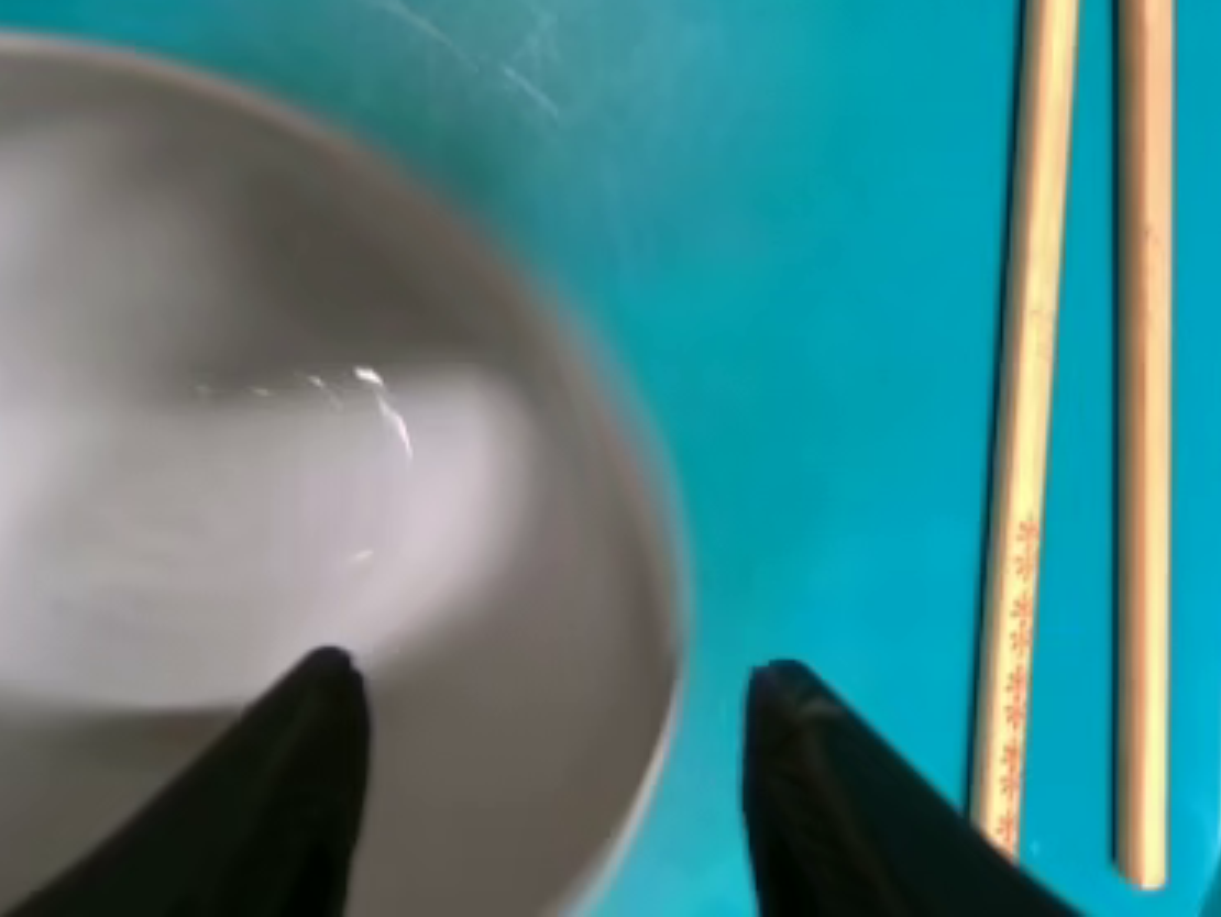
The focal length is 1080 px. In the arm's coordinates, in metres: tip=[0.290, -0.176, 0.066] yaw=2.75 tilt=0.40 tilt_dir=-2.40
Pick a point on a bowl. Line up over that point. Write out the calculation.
Bowl: pixel (47, 404)
Spot straight below the gripper: (475, 508)
Offset right in the image ≈ -0.060 m
Offset up in the image ≈ 0.016 m
Image right, in the arm's axes = (cos(yaw), sin(yaw)) = (cos(2.75), sin(2.75)) = (-0.924, 0.382)
Image up, in the arm's axes = (-sin(yaw), cos(yaw)) = (-0.382, -0.924)
Move = offset right * image right + offset up * image up = -0.060 * (-0.924, 0.382) + 0.016 * (-0.382, -0.924) = (0.049, -0.038) m
Target = tip + move = (0.290, -0.176) + (0.049, -0.038) = (0.339, -0.214) m
Length of the move = sqrt(0.049^2 + (-0.038)^2) = 0.062 m
Already lined up (within 0.02 m)? 0.062 >= 0.02, so no
